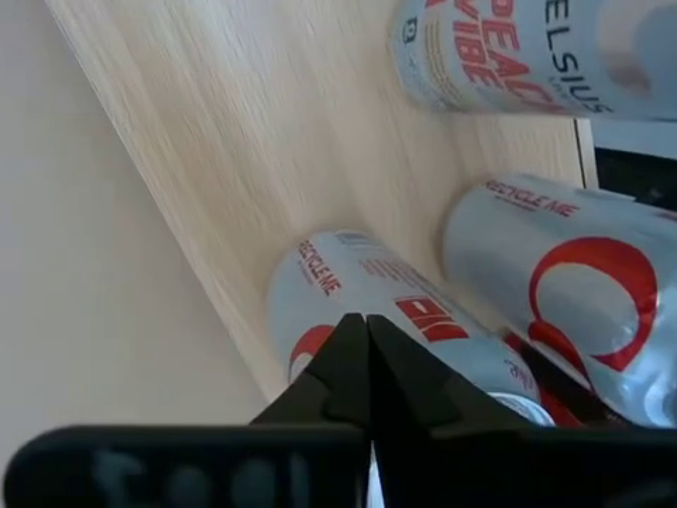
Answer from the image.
From the camera's viewpoint, is pixel (446, 83) closer in than pixel (569, 400)?
Yes.

Could you estimate how far pixel (405, 109) is from the camera? Reply in plain English.
Somewhere near 19.4 centimeters.

camera to pixel (357, 37) distance pls
Reply in plain English.
It's about 17.8 centimeters away.

Depth reading at pixel (347, 210)? Reply in plain English.
Roughly 20.3 centimeters.

Say the depth of pixel (52, 299). Reply in plain English.
Estimated at 18.3 centimeters.

How far from the camera would you say pixel (182, 85) is? Reply in plain English.
Maybe 16.7 centimeters.

